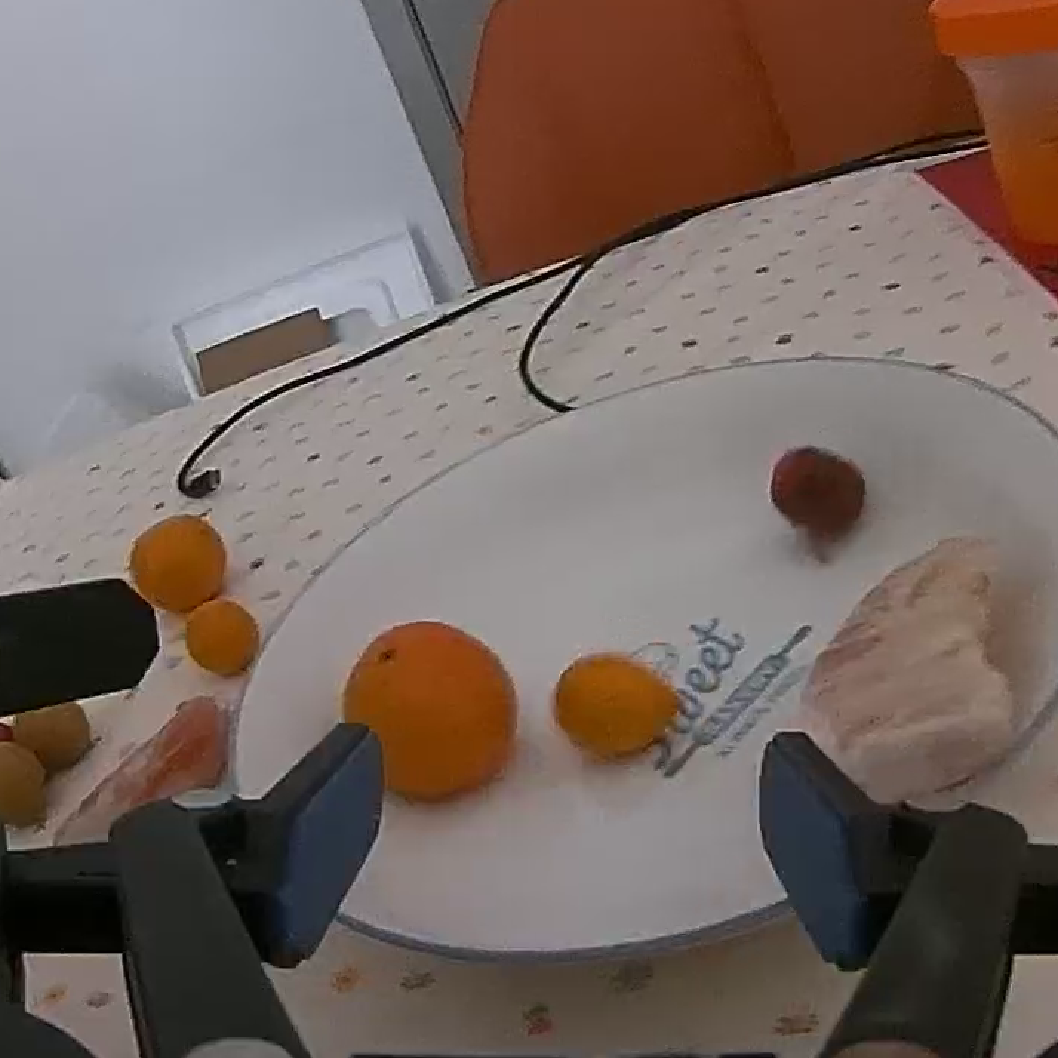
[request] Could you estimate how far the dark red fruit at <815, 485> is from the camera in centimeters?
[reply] 28.0
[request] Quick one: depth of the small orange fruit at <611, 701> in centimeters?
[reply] 24.5
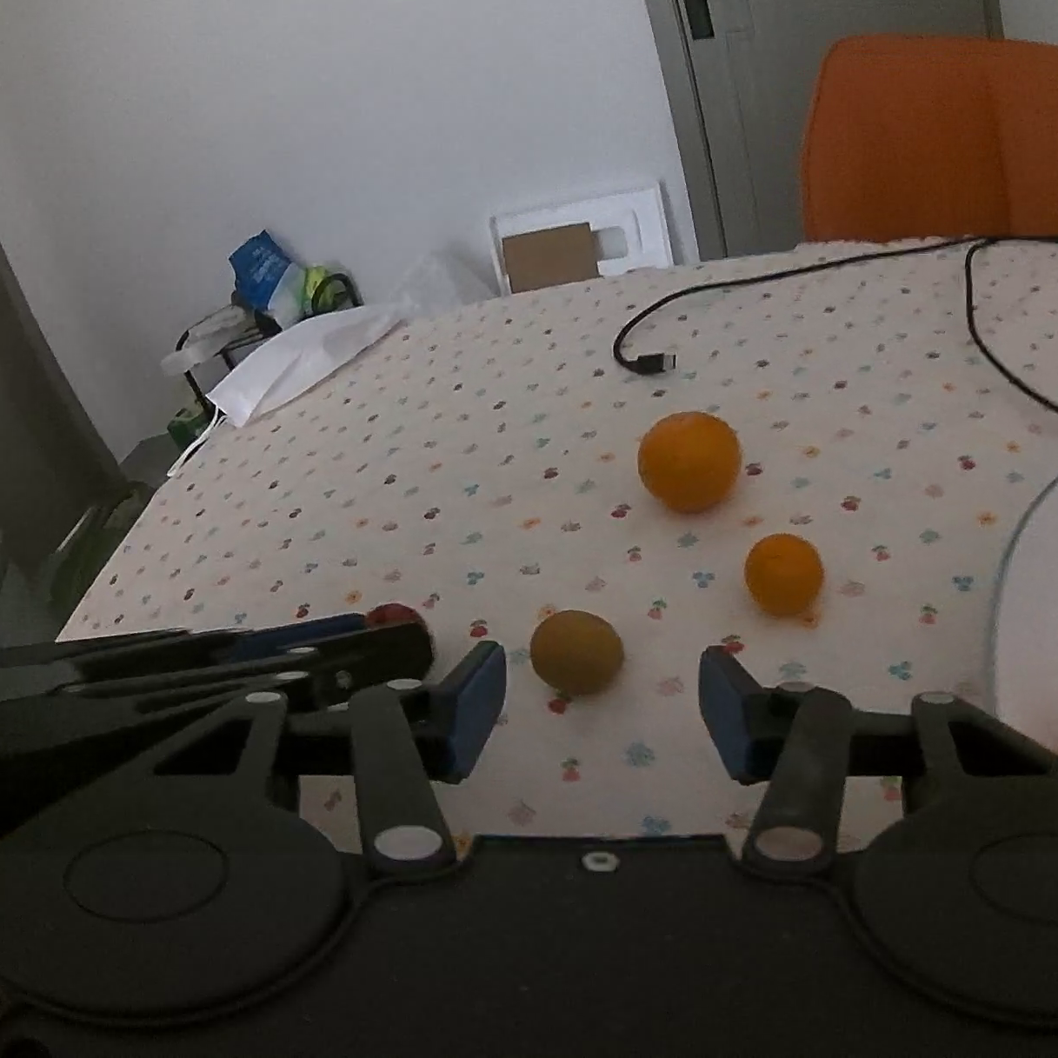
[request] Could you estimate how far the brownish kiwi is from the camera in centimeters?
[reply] 18.4
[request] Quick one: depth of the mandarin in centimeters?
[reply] 19.0
